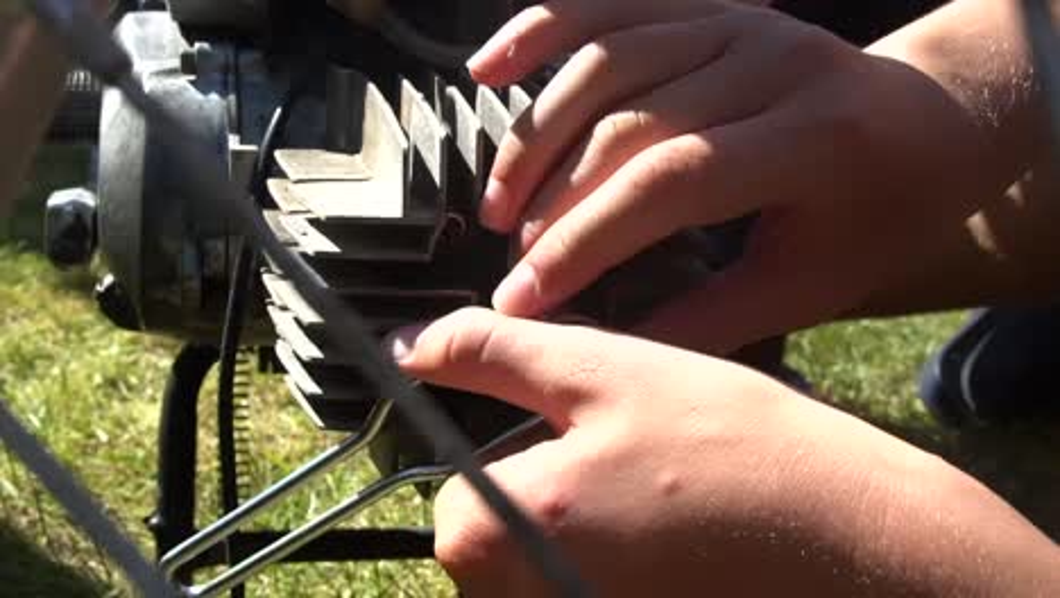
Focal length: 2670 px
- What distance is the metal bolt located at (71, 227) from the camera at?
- 35 in
